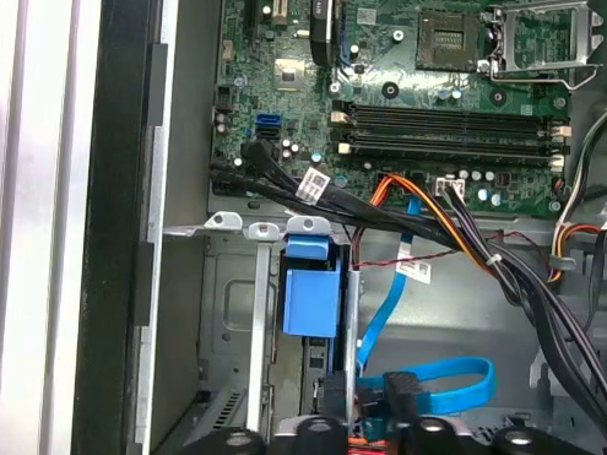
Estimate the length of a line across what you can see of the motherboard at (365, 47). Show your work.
Real span ≈ 24.2 cm
Edges: (222, 37), (584, 63)
Span in the image = sqrt((584 - 222)^2 + (63 - 37)^2) = 363 px
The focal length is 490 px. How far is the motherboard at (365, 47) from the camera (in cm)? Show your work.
Depth = focal length * real span / span in the image = 490 * 24.2 / 363 = 32.7 cm
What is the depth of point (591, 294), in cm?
26.7
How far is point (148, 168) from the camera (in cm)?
18.3
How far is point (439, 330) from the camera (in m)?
0.351
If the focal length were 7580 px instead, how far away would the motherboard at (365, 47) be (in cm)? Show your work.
Depth = focal length * real span / span in the image = 7580 * 24.2 / 363 = 505.3 cm
